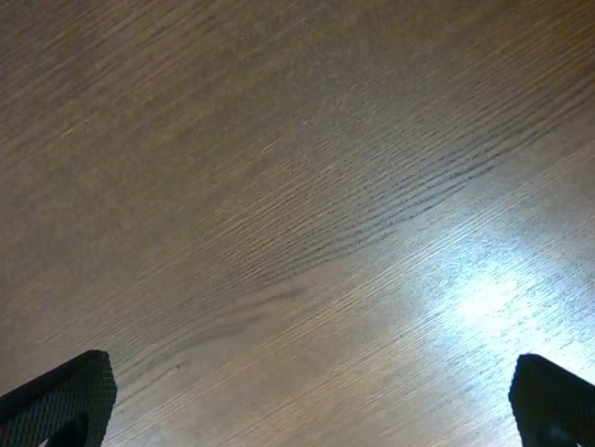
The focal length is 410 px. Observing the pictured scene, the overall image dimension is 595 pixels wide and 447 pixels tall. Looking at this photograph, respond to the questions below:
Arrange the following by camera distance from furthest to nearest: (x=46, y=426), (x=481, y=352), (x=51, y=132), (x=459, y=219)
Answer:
(x=481, y=352), (x=459, y=219), (x=51, y=132), (x=46, y=426)

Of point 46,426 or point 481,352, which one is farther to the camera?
point 481,352

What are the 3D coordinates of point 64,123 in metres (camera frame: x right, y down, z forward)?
(-0.140, -0.060, 0.251)

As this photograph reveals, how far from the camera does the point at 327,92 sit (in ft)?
0.850

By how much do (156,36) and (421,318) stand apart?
0.261 m

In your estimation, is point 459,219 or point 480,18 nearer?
point 480,18

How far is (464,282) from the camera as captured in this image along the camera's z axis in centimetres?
30.3

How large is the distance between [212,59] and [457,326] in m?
0.257

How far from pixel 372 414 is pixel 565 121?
0.262 m

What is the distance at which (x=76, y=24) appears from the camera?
9.37 inches

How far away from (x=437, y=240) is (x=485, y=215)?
0.039 metres

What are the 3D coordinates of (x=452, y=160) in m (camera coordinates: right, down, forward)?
(0.106, -0.043, 0.278)

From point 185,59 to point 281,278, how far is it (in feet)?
0.503

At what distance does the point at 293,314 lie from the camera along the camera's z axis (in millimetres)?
297

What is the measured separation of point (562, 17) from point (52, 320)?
0.393 m

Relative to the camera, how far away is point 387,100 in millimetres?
264

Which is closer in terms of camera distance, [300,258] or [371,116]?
[371,116]

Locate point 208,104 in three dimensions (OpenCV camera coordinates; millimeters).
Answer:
(-54, -73, 255)

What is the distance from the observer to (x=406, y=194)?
0.281m

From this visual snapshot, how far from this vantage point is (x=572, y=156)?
285 millimetres

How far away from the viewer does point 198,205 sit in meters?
0.271

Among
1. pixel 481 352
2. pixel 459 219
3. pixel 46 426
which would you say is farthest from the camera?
pixel 481 352

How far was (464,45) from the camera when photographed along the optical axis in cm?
25.9
